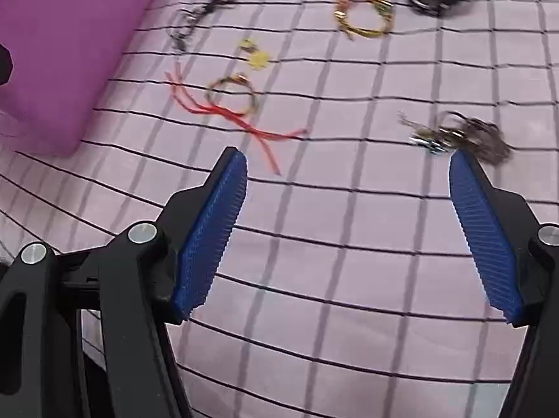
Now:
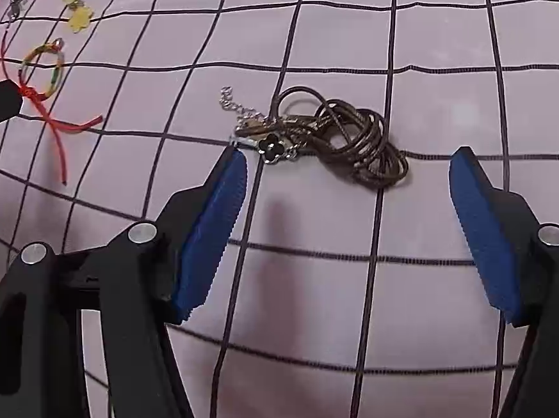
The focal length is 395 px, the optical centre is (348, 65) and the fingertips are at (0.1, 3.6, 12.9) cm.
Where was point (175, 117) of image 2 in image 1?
[367, 129]
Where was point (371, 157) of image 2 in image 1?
[495, 147]
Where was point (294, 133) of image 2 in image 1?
[450, 136]
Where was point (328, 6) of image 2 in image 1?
[456, 64]
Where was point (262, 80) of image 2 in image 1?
[422, 107]
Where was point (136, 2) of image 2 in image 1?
[310, 51]
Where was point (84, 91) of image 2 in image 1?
[284, 112]
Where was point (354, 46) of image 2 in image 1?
[474, 89]
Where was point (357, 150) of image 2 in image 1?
[487, 144]
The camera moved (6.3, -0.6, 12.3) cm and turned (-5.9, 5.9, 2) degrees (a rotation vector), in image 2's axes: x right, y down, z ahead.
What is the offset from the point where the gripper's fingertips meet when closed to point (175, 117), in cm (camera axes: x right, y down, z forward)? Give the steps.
In image 1: (367, 129)
Lens distortion: too large to triangulate
Depth by eye ≈ 16.5 cm
Right of the camera ≈ -7.8 cm
Down from the camera ≈ 2.4 cm
Offset = (right, down, depth) − fingertips = (-7.8, 2.4, 16.5) − (0.1, 3.6, 12.9) = (-7.9, -1.2, 3.6) cm
If I closed now, would that point be between the fingertips? no
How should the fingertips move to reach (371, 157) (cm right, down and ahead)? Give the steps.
In image 1: (495, 147)
Lens distortion: too large to triangulate
Depth by eye ≈ 13.2 cm
Right of the camera = (x − centre x) × depth ÷ focal length = (371 − 348) × 13.2 ÷ 395 = 0.8 cm
Down from the camera = (y − centre y) × depth ÷ focal length = (157 − 65) × 13.2 ÷ 395 = 3.1 cm
Offset = (right, down, depth) − fingertips = (0.8, 3.1, 13.2) − (0.1, 3.6, 12.9) = (0.7, -0.5, 0.3) cm
If I closed now, would that point be between the fingertips? yes
